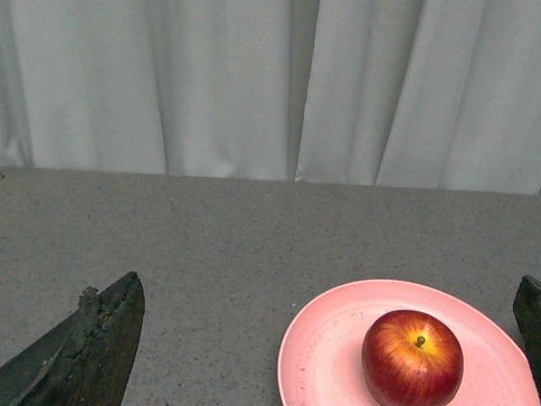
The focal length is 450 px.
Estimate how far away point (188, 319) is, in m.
0.451
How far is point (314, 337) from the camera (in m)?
0.432
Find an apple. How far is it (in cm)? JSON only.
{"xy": [413, 357], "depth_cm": 33.6}
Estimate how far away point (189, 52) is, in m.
0.592
